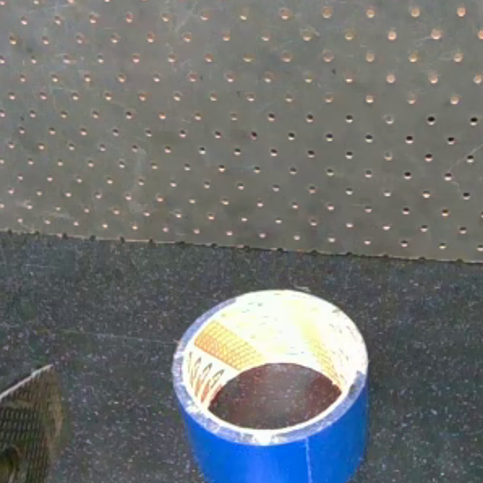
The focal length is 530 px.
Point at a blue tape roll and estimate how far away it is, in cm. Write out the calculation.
Pixel: (292, 461)
Edges: (175, 392), (367, 392)
Size in pixels = 367 − 175 = 192 px
True size ≈ 8.4 cm
Distance from the camera = focal length × true size ÷ size in pixels = 530 × 8.4 ÷ 192 = 23.2 cm
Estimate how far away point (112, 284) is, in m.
0.374
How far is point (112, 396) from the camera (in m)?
0.290
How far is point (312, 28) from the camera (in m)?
0.319
